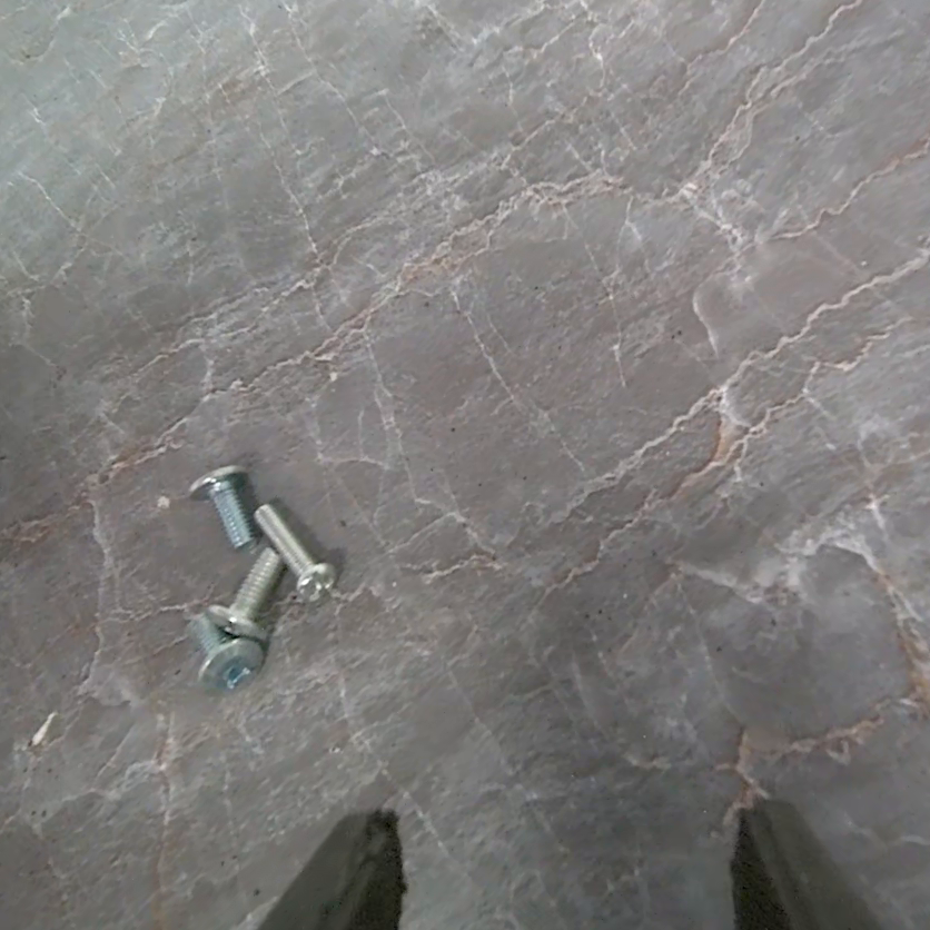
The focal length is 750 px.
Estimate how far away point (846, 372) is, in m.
0.137
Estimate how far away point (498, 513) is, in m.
0.144
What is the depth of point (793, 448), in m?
0.135
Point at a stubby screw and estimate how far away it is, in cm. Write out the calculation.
Location: (317, 579)
Endpoints: (270, 504), (324, 594)
Size in pixels = √((324 - 270)² + (594 - 504)²) = 105 px
Real size ≈ 2.2 cm
Distance = focal length · real size / size in pixels = 750 · 2.2 / 105 = 15.7 cm
